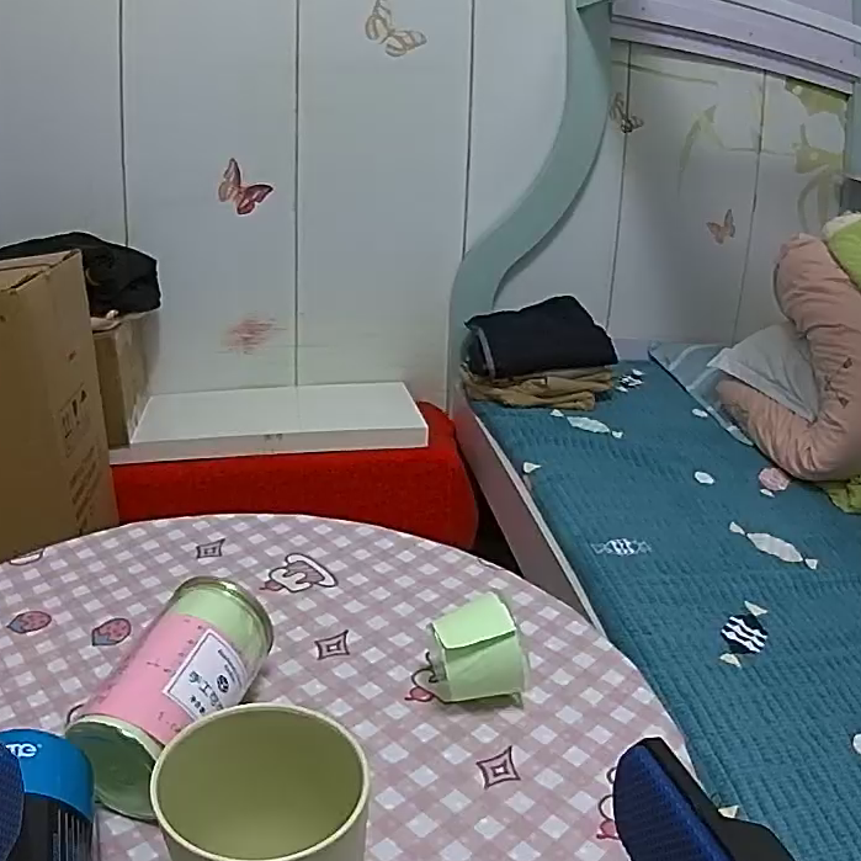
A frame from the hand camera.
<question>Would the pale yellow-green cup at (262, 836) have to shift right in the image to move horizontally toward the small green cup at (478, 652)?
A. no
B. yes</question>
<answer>B. yes</answer>
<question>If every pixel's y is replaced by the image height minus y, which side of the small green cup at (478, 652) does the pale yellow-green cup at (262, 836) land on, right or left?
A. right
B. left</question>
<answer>B. left</answer>
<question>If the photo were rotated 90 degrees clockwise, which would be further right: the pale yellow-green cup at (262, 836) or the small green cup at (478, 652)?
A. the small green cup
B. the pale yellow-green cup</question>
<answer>A. the small green cup</answer>
